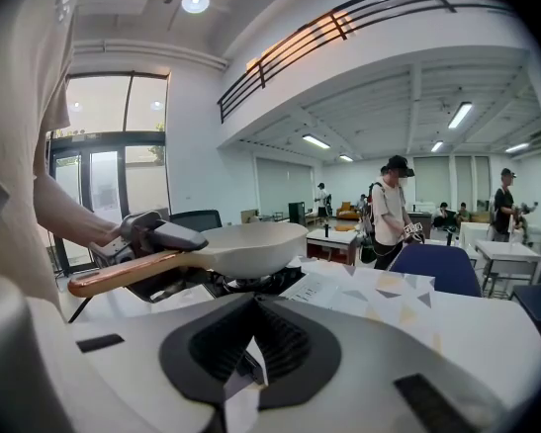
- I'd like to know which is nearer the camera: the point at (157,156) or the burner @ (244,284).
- The burner @ (244,284)
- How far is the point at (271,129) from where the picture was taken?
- 335.6 centimetres
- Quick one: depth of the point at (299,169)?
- 573.6 centimetres
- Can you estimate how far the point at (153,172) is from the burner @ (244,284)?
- 361.4 centimetres
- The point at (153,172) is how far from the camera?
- 266.3 centimetres
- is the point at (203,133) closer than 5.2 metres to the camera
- Yes
